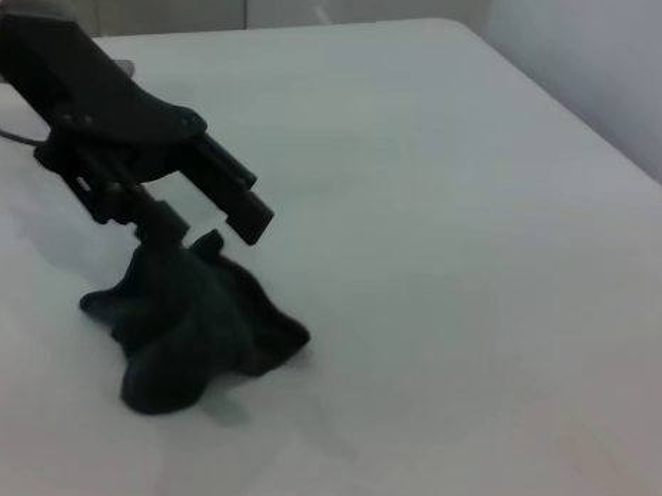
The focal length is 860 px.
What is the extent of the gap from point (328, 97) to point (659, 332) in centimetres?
31.2

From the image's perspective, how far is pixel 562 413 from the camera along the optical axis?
17.19 inches

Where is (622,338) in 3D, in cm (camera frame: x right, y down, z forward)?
(16.1, 5.0, 49.0)

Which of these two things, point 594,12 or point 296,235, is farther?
point 594,12

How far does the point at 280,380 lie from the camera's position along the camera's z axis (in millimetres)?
428

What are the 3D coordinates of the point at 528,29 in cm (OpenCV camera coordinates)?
(18.1, -20.2, 81.2)

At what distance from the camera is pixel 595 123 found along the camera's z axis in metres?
0.742

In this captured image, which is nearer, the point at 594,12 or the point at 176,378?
the point at 176,378

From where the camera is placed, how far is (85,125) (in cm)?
35.4

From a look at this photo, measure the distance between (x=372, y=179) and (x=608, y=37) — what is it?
0.263 meters

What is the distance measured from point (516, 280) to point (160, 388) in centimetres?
23.0

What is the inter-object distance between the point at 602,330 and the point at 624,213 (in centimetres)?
13.2

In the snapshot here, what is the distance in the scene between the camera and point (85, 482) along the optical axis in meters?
0.365

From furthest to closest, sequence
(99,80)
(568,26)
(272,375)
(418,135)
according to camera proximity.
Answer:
1. (568,26)
2. (418,135)
3. (272,375)
4. (99,80)

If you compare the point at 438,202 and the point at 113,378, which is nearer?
the point at 113,378

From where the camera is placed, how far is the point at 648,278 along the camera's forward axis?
1.775 feet

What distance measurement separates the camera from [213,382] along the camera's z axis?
42.1cm

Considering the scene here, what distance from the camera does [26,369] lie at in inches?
16.24

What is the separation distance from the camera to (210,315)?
0.414 m

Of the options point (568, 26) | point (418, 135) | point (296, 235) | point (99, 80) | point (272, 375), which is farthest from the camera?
point (568, 26)

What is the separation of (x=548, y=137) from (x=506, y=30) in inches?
8.32

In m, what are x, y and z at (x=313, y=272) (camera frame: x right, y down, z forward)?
(-0.010, 0.014, 0.503)

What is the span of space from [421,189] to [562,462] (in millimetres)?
233
